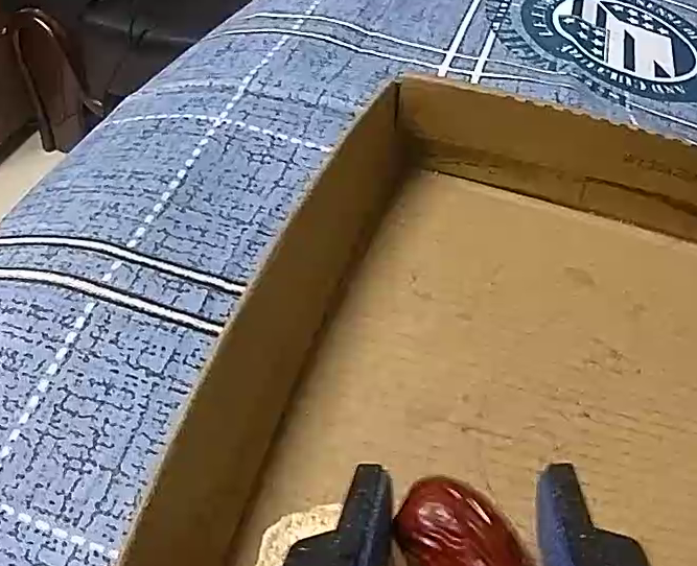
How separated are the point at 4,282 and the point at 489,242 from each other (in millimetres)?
162

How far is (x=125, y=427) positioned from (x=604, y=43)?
28.6 centimetres

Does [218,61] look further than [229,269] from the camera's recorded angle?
Yes

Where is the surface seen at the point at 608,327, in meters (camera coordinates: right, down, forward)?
(0.079, 0.013, 0.185)

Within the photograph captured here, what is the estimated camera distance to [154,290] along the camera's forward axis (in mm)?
191

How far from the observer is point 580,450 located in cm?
16.0

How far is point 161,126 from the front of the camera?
0.24m

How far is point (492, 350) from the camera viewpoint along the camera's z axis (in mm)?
181

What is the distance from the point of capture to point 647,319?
0.19m

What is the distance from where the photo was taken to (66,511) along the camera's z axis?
0.489ft

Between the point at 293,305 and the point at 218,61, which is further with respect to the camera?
the point at 218,61

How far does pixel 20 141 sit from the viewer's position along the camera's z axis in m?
1.45

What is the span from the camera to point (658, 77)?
282mm

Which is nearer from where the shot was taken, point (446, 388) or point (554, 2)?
point (446, 388)

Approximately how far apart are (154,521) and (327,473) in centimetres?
5.2

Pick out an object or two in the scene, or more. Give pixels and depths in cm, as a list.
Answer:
- shallow cardboard box (679, 178): 19.4 cm
- red date (465, 564): 11.3 cm

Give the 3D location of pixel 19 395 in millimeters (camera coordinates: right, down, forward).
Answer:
(-96, 30, 166)

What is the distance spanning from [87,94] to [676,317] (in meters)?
1.28
